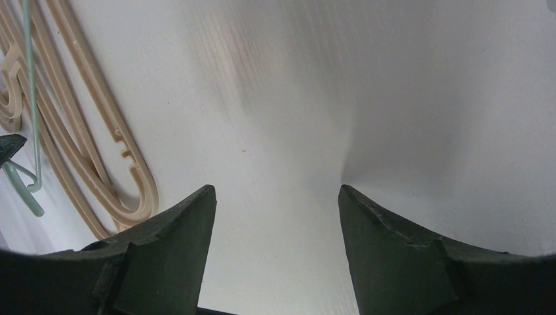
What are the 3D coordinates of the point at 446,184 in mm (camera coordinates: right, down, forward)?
(75, 12, 128)

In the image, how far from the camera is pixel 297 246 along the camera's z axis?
0.609 ft

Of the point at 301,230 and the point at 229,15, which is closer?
the point at 229,15

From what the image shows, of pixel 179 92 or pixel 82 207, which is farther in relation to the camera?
pixel 82 207

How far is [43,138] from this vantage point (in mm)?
322

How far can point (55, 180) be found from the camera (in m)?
0.36

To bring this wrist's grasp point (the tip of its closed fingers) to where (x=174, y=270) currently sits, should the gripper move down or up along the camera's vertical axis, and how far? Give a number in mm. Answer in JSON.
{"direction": "down", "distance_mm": 19}

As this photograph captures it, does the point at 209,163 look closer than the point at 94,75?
Yes

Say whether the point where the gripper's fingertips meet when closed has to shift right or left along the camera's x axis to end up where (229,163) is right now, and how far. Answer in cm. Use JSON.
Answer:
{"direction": "left", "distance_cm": 3.3}

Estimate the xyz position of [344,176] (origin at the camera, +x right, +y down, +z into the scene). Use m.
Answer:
(0.035, 0.010, 0.153)

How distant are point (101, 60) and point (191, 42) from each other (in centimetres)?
10.7

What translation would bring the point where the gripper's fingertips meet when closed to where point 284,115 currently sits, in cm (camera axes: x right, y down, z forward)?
(0.4, -4.0, 1.1)

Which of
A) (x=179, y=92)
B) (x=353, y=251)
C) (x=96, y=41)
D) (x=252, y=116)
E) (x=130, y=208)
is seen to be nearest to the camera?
(x=353, y=251)

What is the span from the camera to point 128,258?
0.204 ft

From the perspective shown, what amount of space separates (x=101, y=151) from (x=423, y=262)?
29.8 cm

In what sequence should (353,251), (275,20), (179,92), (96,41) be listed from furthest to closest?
(96,41) > (179,92) > (275,20) > (353,251)

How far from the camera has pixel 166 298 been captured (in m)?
0.08

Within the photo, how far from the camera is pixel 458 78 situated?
11.4 centimetres

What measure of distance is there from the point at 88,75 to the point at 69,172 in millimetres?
145

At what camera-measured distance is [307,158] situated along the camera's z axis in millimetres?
161

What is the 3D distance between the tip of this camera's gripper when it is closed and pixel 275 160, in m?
0.03

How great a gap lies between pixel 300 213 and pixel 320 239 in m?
0.02

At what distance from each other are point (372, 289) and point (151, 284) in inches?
2.79

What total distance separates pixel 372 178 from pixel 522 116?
0.07 metres

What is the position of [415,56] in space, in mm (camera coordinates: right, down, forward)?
(57, -43, 119)

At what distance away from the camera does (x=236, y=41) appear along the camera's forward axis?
161 millimetres

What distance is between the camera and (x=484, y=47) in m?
0.11
